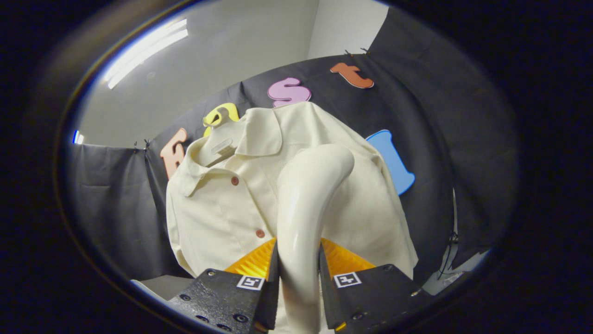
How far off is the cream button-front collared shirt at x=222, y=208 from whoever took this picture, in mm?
212 mm

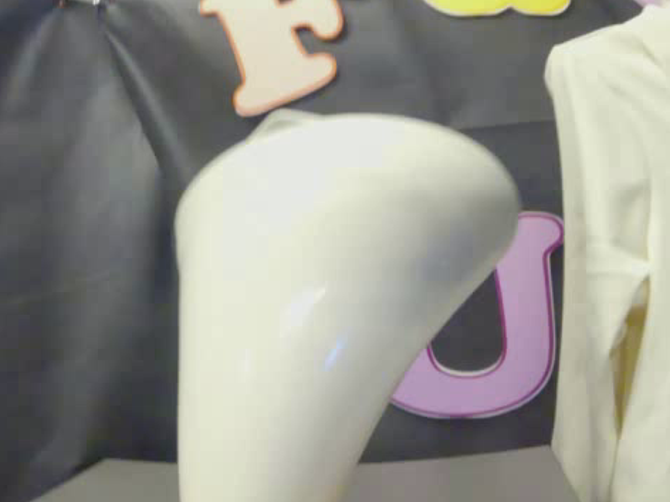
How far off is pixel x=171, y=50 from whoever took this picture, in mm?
704 mm

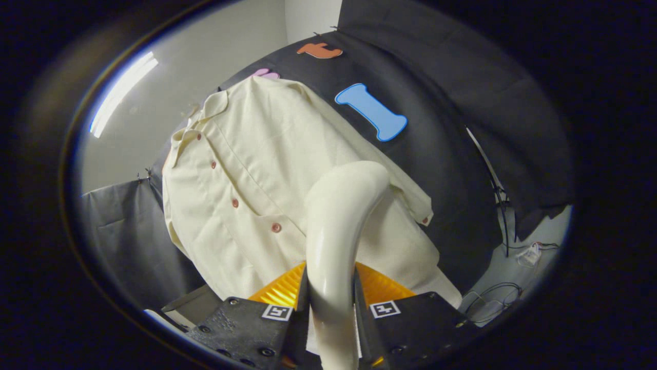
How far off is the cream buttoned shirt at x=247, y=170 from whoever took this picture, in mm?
232 mm

